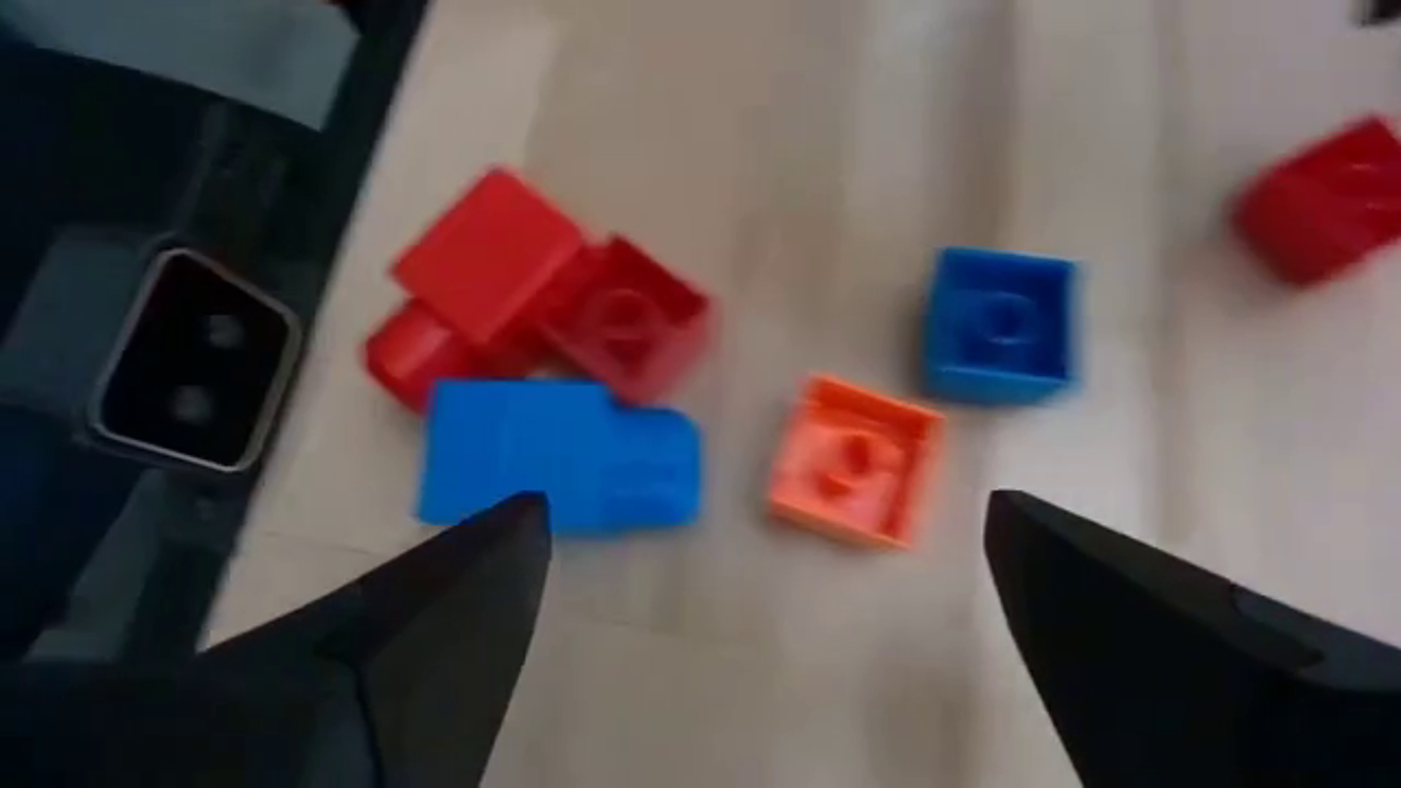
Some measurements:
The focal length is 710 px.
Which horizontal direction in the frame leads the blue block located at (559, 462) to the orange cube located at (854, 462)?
Right.
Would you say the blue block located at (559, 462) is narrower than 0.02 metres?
No.
